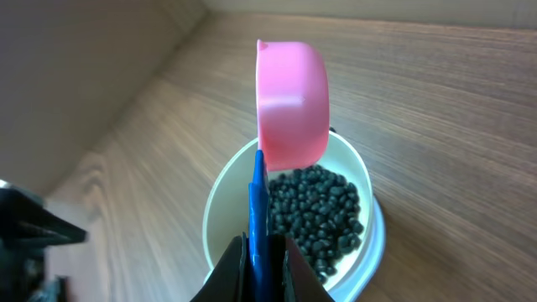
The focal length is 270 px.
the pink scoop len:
6.4 cm
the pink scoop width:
3.4 cm
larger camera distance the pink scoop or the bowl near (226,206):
The bowl
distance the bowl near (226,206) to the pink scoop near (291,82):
20.5 cm
